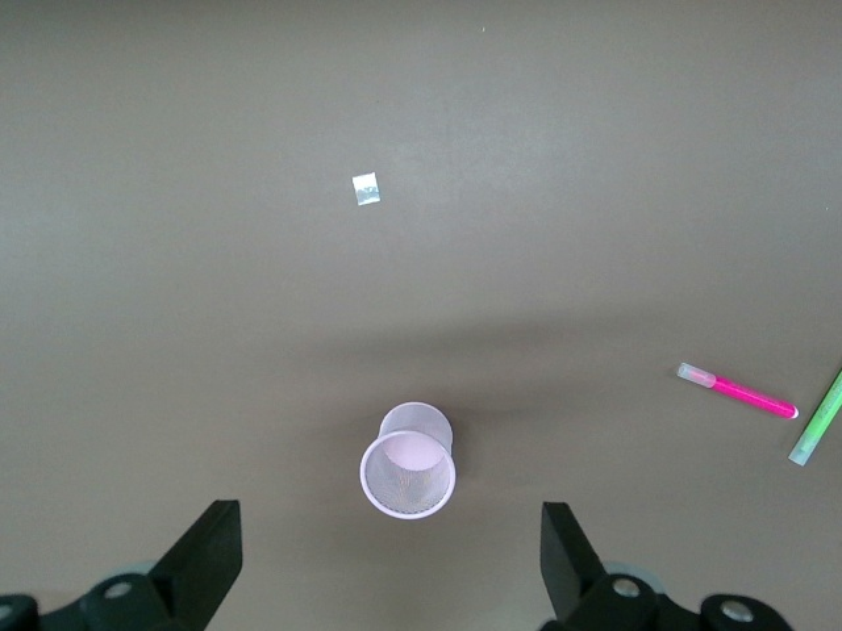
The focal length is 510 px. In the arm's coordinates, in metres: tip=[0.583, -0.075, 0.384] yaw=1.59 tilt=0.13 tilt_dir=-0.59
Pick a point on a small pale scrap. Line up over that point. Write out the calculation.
Small pale scrap: pixel (366, 191)
Going straight down, the gripper lands at: (442, 308)
Offset right in the image ≈ -0.077 m
Offset up in the image ≈ 0.125 m
Image right, in the arm's axes = (cos(yaw), sin(yaw)) = (cos(1.59), sin(1.59)) = (-0.019, 1.000)
Image up, in the arm's axes = (-sin(yaw), cos(yaw)) = (-1.000, -0.019)
Move = offset right × image right + offset up × image up = -0.077 × (-0.019, 1.000) + 0.125 × (-1.000, -0.019) = (-0.124, -0.079) m
Goal = tip + move = (0.583, -0.075) + (-0.124, -0.079) = (0.459, -0.154) m
Length of the move = √((-0.124)² + (-0.079)²) = 0.147 m
Lined up before moving (within 0.02 m)? 0.147 ≥ 0.02, so no
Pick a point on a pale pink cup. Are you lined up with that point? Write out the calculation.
Pale pink cup: pixel (409, 460)
Going straight down, the gripper lands at: (442, 308)
Offset right in the image ≈ -0.038 m
Offset up in the image ≈ -0.170 m
Image right, in the arm's axes = (cos(yaw), sin(yaw)) = (cos(1.59), sin(1.59)) = (-0.019, 1.000)
Image up, in the arm's axes = (-sin(yaw), cos(yaw)) = (-1.000, -0.019)
Move = offset right × image right + offset up × image up = -0.038 × (-0.019, 1.000) + (-0.170) × (-1.000, -0.019) = (0.171, -0.035) m
Goal = tip + move = (0.583, -0.075) + (0.171, -0.035) = (0.754, -0.110) m
Length of the move = √(0.171² + (-0.035)²) = 0.175 m
Lined up (within 0.02 m)? 0.175 ≥ 0.02, so no
